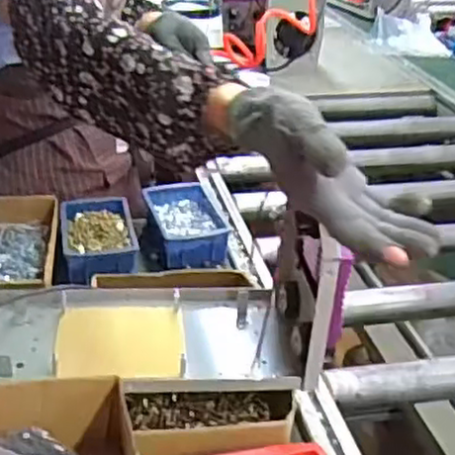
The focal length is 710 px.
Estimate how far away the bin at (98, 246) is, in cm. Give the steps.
Opposite edges: (87, 198), (87, 284)
Real size ≈ 11.5 cm
Size in the image = 284 − 198 = 86 px
Distance from the camera = focal length × real size / size in the image = 710 × 11.5 / 86 = 94.9 cm
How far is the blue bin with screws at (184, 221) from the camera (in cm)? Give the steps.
Opposite edges: (141, 231), (230, 231)
Real size ≈ 12.3 cm
Size in the image = 230 − 141 = 89 px
Distance from the camera = focal length × real size / size in the image = 710 × 12.3 / 89 = 98.1 cm
